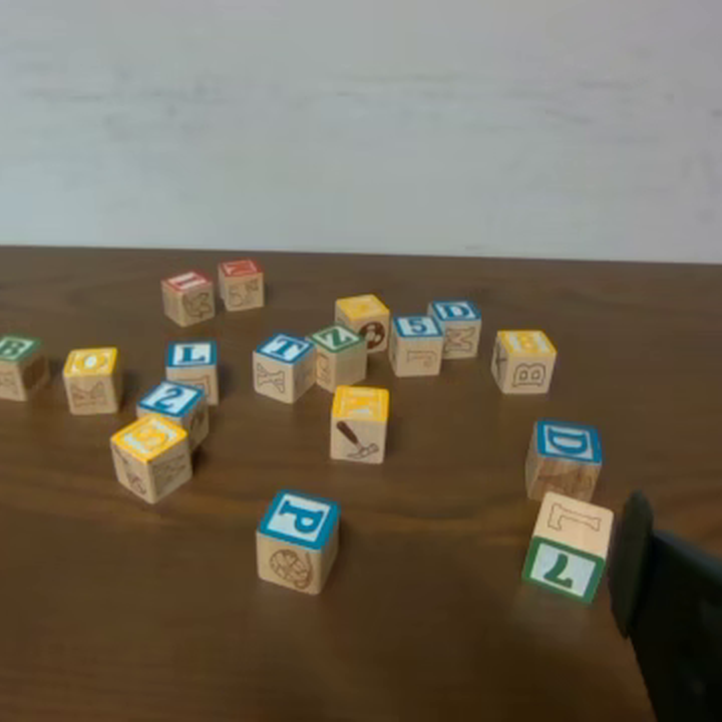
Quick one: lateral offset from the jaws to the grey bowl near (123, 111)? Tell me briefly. I can't see the grey bowl here.
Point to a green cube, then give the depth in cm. (566, 552), 27.7 centimeters
